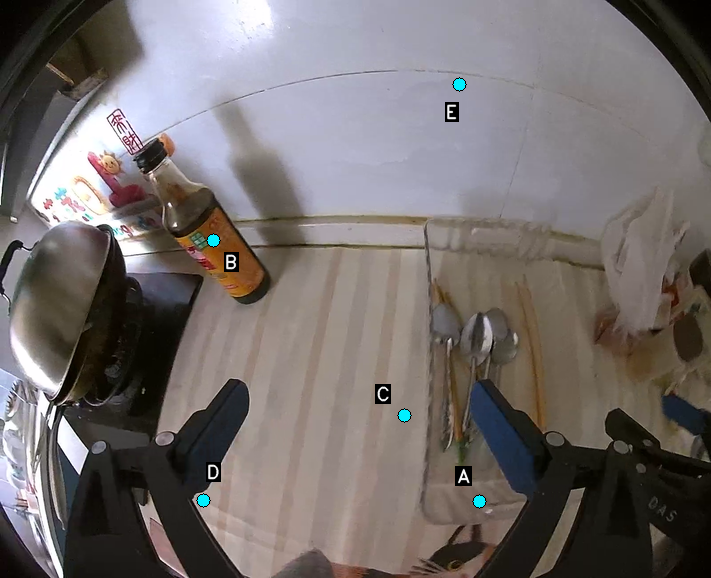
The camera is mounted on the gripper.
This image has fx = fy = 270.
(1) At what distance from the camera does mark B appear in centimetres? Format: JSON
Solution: {"estimate_cm": 22.7}
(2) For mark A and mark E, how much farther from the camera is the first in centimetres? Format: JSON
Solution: {"estimate_cm": 2.8}
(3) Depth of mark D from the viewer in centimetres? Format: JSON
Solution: {"estimate_cm": 20.6}
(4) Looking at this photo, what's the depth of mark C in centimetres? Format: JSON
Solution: {"estimate_cm": 24.1}
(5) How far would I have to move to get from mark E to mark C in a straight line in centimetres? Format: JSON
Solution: {"estimate_cm": 30.3}
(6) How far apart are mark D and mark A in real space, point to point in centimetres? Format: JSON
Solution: {"estimate_cm": 28.6}
